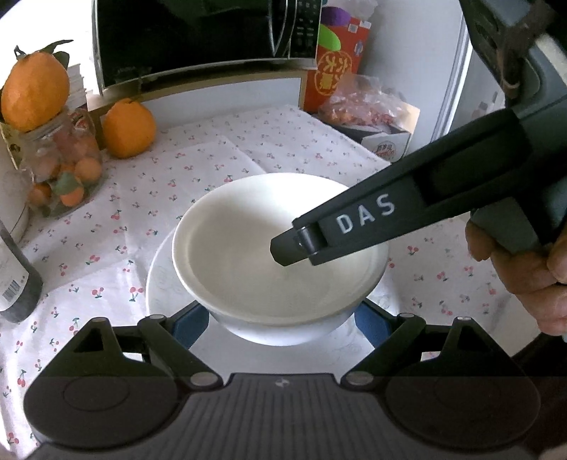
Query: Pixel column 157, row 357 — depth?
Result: about 3 inches
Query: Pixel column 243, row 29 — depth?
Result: about 15 inches
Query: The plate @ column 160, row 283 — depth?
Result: about 7 inches
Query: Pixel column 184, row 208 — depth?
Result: about 11 inches
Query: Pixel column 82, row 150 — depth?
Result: about 11 inches
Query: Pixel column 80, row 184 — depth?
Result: about 11 inches
